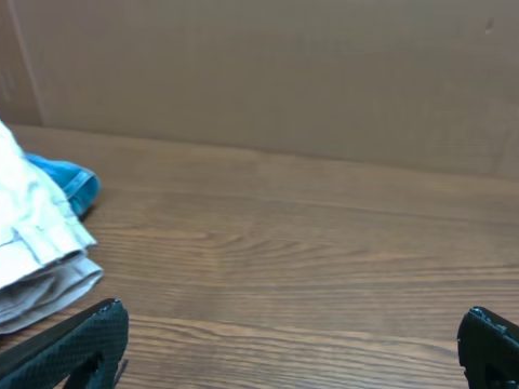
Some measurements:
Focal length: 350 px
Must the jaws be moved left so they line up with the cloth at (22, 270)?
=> Yes
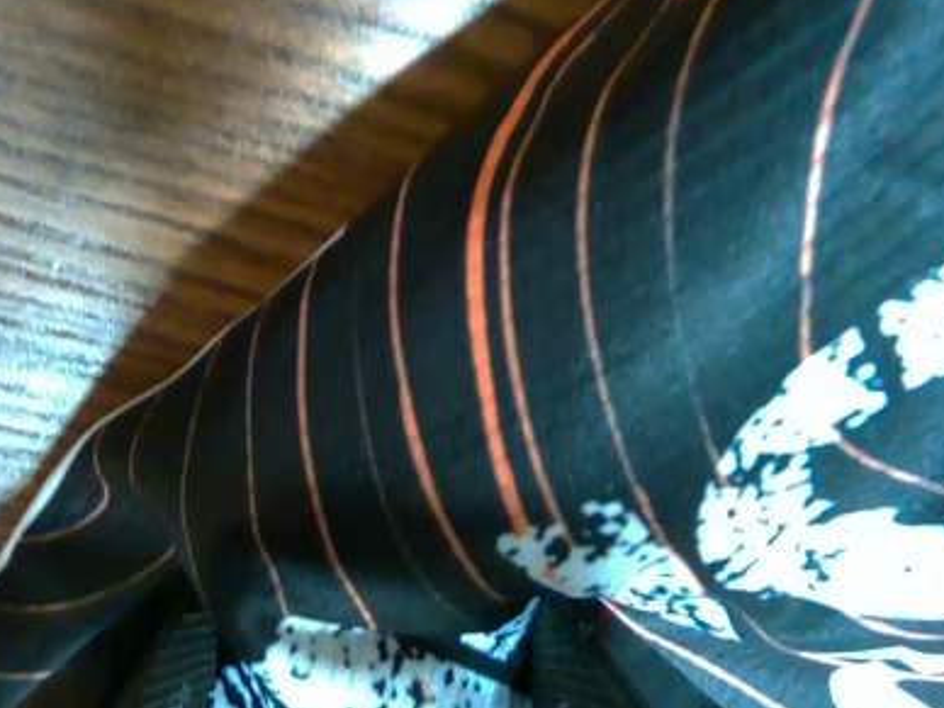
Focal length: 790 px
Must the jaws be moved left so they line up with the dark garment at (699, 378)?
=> No
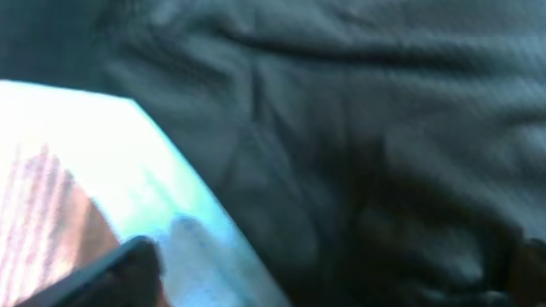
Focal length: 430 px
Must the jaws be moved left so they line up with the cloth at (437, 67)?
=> No
